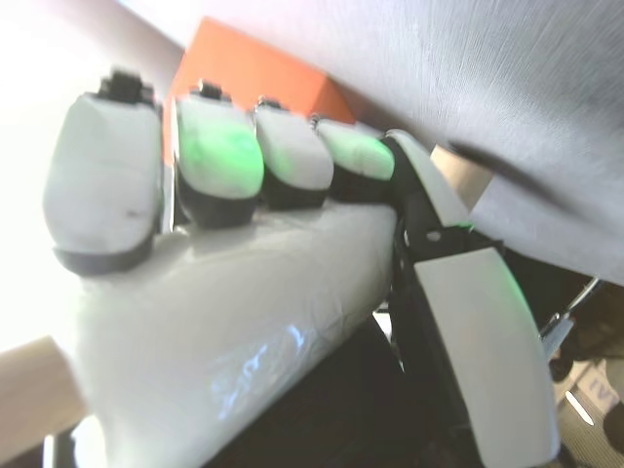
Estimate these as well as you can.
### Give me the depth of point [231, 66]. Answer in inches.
8.1

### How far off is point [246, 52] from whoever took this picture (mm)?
199

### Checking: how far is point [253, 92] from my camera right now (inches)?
8.1

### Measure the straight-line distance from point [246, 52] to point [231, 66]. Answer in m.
0.015

